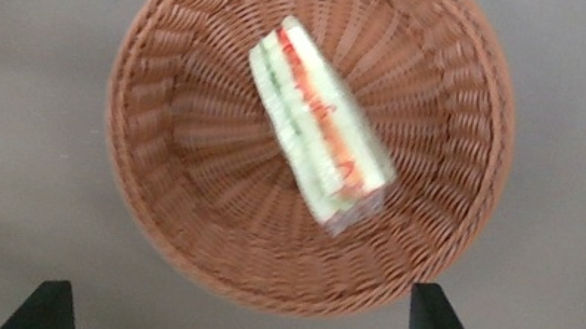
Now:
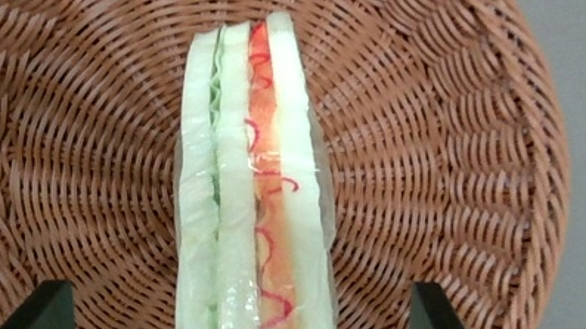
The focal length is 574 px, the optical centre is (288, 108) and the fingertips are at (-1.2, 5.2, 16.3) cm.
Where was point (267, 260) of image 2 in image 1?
[334, 149]
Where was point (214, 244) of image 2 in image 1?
[306, 153]
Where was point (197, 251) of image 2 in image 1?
[299, 161]
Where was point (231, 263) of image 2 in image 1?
[317, 158]
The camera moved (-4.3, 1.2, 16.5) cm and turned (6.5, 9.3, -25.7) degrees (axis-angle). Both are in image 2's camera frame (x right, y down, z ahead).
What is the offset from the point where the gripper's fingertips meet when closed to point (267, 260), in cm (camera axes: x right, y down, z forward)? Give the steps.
Match in image 1: (334, 149)
Lens distortion: small
Without the rotation = (334, 149) rotated by (-6.5, -9.3, 25.7) degrees = (206, 209)
Disparity in x = 206 - 267 = -61 px
Pixels from centre = 206 - 288 = -82 px
Depth = (focal length · move right - pixels from centre · move ahead) / disparity = (574 · (-4.3) - (-82) · 16.5) / (-61) = (-2468.2 - (-1353)) / (-61) = -1115.2 / (-61) = 18.3 cm
Right of the camera = (x - centre x) · depth / focal length = (267 - 288) · 18.3 / 574 = -0.7 cm
Down from the camera = (y - centre y) · depth / focal length = (260 - 108) · 18.3 / 574 = 4.8 cm
Offset = (right, down, depth) - fingertips = (-0.7, 4.8, 18.3) - (-1.2, 5.2, 16.3) = (0.5, -0.4, 2.0) cm
Between the fingers? no
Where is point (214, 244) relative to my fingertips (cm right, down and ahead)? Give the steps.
Match in image 1: (306, 153)
Lens distortion: small
Without the rotation = (306, 153) rotated by (-6.5, -9.3, 25.7) degrees = (178, 201)
Disparity in y = 201 - 244 = -43 px
Pixels from centre = 201 - 108 = 93 px
Depth = (focal length · move down - pixels from centre · move ahead) / disparity = (574 · 1.2 - 93 · 16.5) / (-43) = (688.8 - 1534.5) / (-43) = -845.7 / (-43) = 19.7 cm
Right of the camera = (x - centre x) · depth / focal length = (214 - 288) · 19.7 / 574 = -2.5 cm
Down from the camera = (y - centre y) · depth / focal length = (244 - 108) · 19.7 / 574 = 4.7 cm
Offset = (right, down, depth) - fingertips = (-2.5, 4.7, 19.7) - (-1.2, 5.2, 16.3) = (-1.3, -0.5, 3.4) cm
Between the fingers? no
